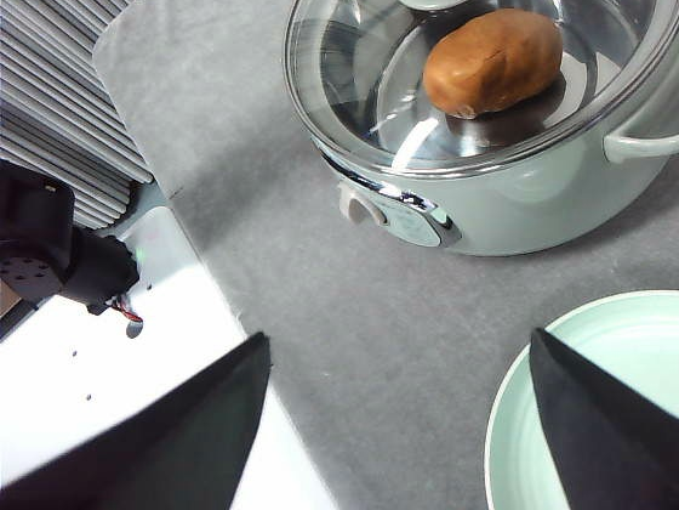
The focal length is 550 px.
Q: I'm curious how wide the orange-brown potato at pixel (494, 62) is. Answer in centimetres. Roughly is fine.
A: 6 centimetres
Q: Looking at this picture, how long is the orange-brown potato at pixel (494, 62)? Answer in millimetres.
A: 95 millimetres
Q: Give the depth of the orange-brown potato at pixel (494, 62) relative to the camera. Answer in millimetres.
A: 345 millimetres
